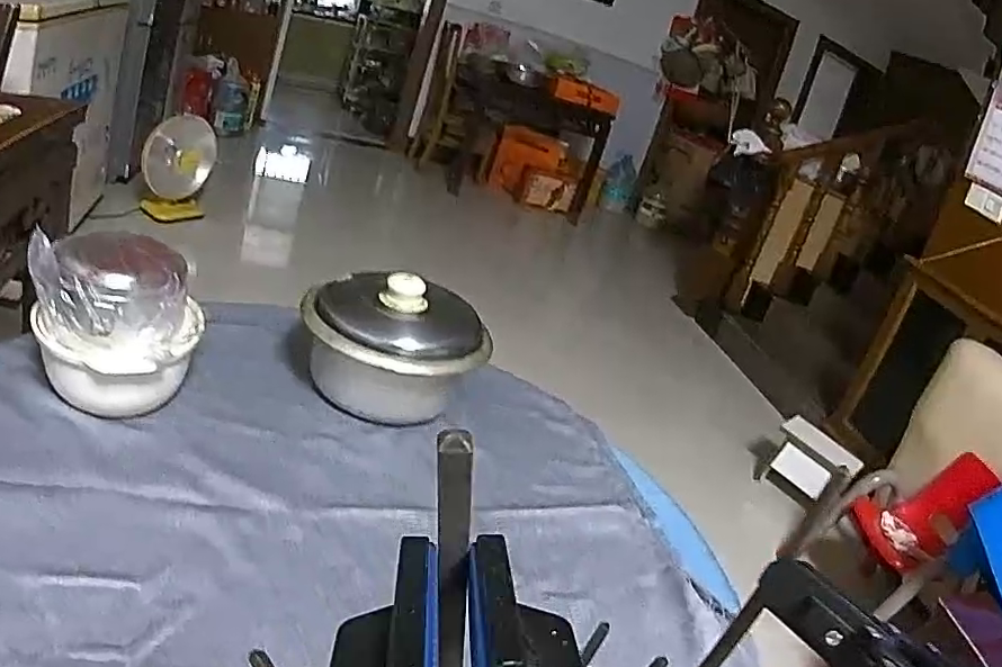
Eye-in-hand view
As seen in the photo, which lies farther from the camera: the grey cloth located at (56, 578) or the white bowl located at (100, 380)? The white bowl.
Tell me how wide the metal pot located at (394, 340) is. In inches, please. 8.0 in.
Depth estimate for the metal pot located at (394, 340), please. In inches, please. 28.8 in.
